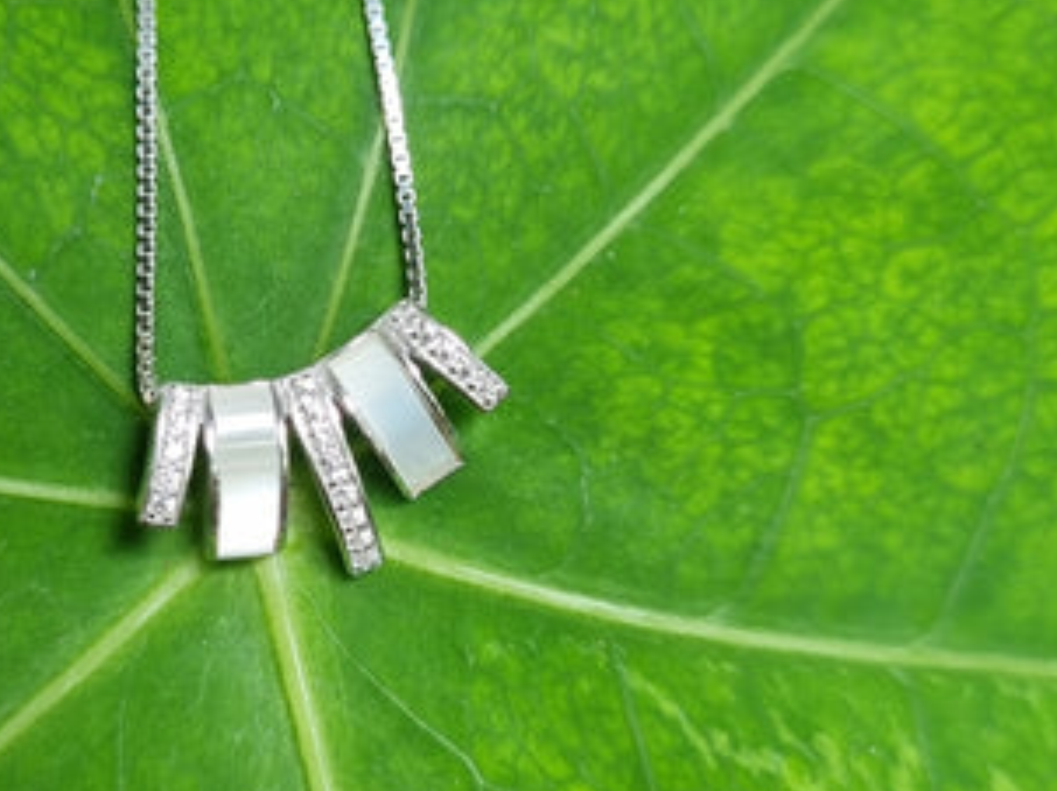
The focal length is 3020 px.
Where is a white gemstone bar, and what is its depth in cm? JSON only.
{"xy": [330, 467], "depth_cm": 17.4}
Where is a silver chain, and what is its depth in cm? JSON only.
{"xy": [155, 43], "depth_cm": 17.8}
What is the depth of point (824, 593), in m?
0.182
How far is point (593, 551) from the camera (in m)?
0.181
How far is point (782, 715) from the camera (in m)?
0.181
